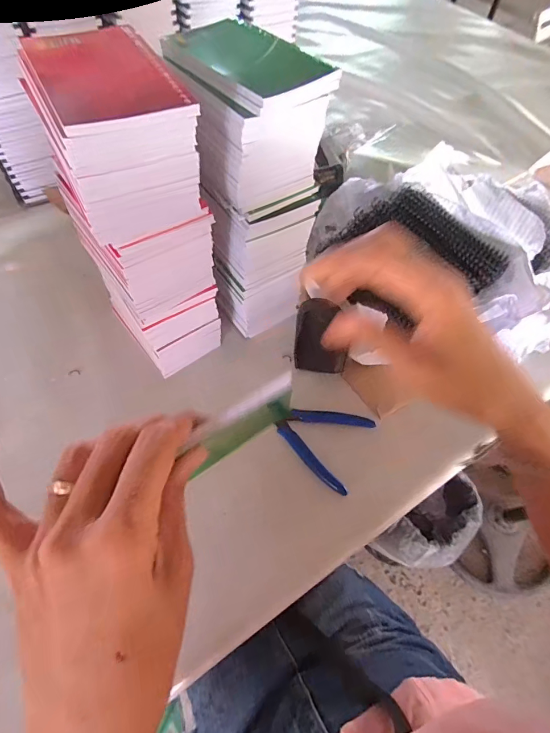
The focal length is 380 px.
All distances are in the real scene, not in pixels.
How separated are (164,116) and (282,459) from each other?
323mm

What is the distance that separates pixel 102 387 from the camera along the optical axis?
17.44 inches

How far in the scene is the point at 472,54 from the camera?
1095 mm

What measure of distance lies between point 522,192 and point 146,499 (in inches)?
29.40

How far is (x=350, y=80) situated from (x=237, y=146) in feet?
2.537

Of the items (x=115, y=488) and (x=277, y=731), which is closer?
(x=115, y=488)

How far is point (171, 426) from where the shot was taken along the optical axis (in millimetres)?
176

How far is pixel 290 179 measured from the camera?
33.5cm

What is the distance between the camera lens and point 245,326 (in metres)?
0.472

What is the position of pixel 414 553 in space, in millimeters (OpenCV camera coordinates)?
(291, 391, 799)

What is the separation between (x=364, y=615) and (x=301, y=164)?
0.513m

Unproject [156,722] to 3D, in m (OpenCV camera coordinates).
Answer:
(-0.048, 0.145, 0.156)

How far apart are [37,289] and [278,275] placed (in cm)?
32.3

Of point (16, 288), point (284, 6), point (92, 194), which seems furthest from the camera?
point (284, 6)

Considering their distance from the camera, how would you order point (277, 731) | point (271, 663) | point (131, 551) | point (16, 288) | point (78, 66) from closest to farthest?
point (131, 551), point (78, 66), point (277, 731), point (271, 663), point (16, 288)

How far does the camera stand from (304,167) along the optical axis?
33.4 centimetres

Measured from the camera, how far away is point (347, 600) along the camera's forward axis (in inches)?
19.34

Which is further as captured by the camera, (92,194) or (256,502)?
(256,502)

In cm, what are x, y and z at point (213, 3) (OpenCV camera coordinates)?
(-8.5, -49.7, 52.1)

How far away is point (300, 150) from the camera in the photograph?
0.320m

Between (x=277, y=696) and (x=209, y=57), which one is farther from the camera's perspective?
(x=277, y=696)

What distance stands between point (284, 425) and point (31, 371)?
0.995 feet

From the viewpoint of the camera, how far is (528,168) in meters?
0.676
